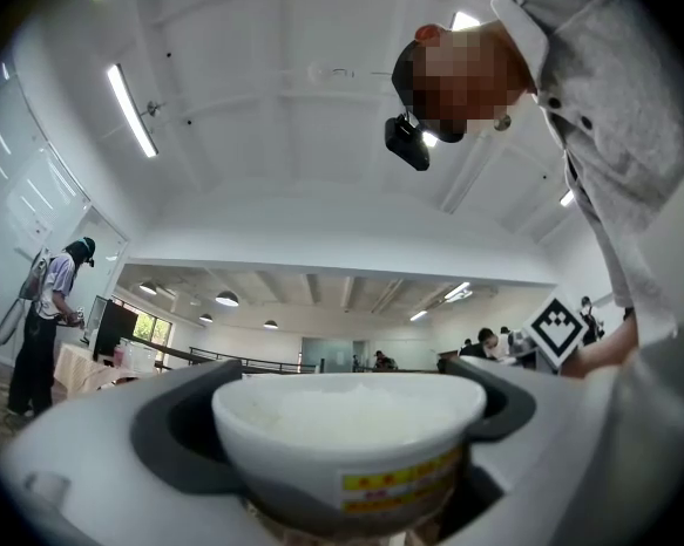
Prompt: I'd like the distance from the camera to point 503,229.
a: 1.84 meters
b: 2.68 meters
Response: b: 2.68 meters

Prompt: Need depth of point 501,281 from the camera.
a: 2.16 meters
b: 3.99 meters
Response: a: 2.16 meters

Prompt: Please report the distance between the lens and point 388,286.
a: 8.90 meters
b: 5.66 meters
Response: b: 5.66 meters

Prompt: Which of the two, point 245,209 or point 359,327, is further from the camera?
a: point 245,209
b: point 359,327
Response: b: point 359,327

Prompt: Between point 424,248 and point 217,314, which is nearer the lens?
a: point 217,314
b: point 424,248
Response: b: point 424,248

